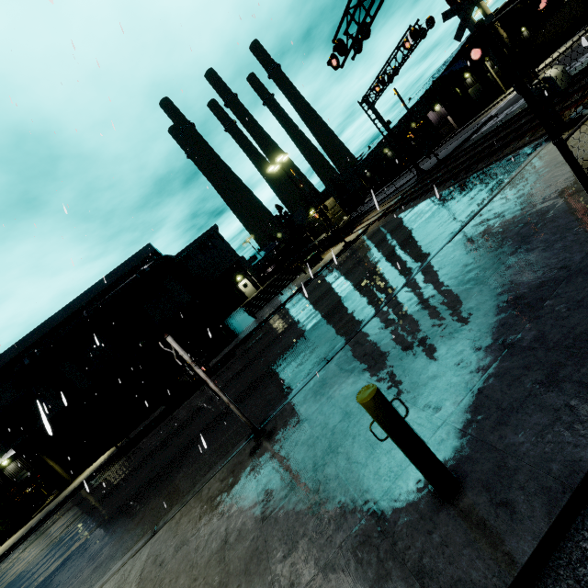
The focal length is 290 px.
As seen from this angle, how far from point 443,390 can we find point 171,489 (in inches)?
316

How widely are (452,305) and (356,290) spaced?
6.34 m

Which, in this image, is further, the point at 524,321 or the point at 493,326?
the point at 493,326

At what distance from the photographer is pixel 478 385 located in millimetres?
3348

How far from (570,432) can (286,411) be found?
16.0 ft

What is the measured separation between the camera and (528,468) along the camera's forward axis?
2.34 metres

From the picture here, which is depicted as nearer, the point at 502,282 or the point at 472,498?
the point at 472,498

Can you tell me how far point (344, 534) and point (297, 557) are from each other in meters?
0.65

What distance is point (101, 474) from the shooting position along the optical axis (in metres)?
18.2

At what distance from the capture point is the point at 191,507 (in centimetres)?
578

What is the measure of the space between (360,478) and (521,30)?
238ft

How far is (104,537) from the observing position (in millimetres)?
8719

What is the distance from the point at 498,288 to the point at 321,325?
6.86m

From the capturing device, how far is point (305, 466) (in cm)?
434

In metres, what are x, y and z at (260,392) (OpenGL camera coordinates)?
(-1.09, -3.20, -9.52)

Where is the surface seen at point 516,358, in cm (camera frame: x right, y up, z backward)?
(248, -72, -328)

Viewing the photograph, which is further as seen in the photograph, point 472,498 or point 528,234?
point 528,234

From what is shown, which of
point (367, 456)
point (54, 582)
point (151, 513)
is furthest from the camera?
point (54, 582)

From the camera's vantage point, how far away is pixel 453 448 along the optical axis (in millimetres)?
2928

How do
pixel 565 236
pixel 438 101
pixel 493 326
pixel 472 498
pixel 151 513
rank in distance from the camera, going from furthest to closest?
pixel 438 101 > pixel 151 513 > pixel 565 236 > pixel 493 326 > pixel 472 498

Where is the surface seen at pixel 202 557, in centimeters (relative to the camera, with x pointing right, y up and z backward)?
(-133, -384, -429)

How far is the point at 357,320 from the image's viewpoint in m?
8.69

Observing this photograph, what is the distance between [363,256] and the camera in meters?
16.4
